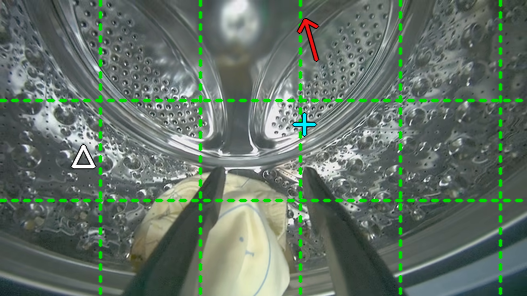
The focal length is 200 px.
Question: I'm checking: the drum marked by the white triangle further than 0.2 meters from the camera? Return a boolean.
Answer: true

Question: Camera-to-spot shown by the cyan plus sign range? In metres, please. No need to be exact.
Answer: 0.41 meters

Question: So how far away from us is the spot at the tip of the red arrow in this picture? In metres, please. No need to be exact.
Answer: 0.29 meters

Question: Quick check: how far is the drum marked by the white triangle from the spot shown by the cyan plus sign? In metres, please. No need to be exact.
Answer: 0.36 meters

